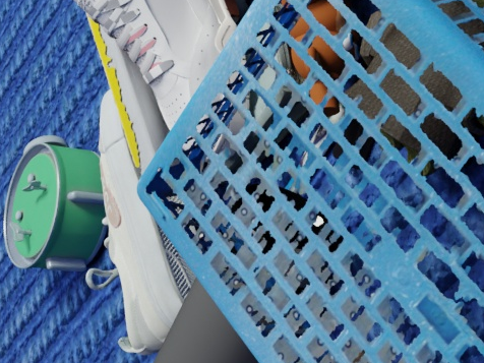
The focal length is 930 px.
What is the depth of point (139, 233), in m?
0.75
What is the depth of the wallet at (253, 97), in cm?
73.1
